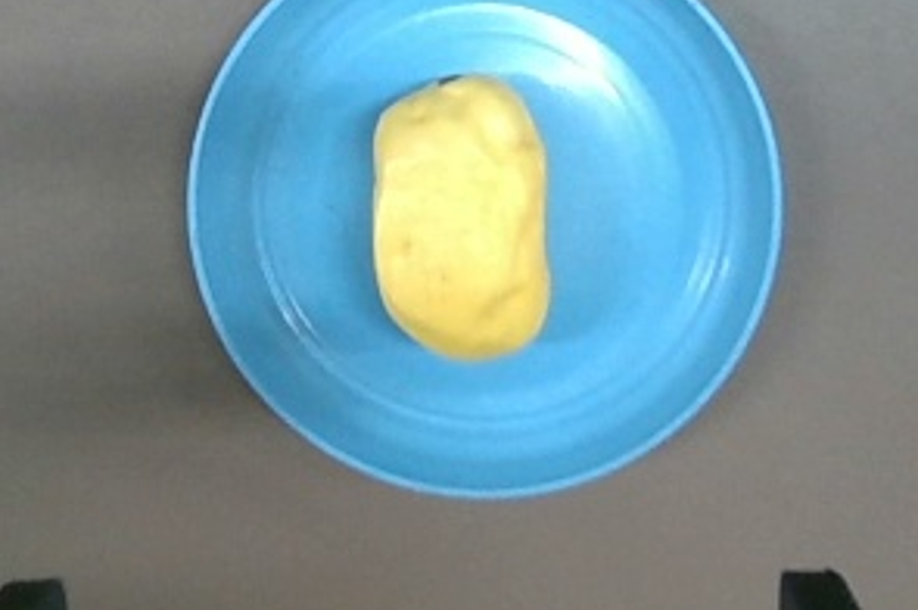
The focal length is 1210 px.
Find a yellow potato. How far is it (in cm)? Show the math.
Location: (459, 157)
Opposite edges: (456, 79), (464, 359)
Apparent size = √((464 - 456)² + (359 - 79)²) = 280 px
Actual size ≈ 8.8 cm
Depth = focal length × actual size / apparent size = 1210 × 8.8 / 280 = 38.0 cm
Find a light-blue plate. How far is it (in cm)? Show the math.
Location: (655, 122)
Opposite edges: (191, 203), (779, 203)
Apparent size = 779 - 191 = 588 px
Actual size ≈ 19.4 cm
Depth = focal length × actual size / apparent size = 1210 × 19.4 / 588 = 39.9 cm
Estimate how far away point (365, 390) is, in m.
0.417
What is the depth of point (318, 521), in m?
0.432
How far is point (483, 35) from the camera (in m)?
0.405
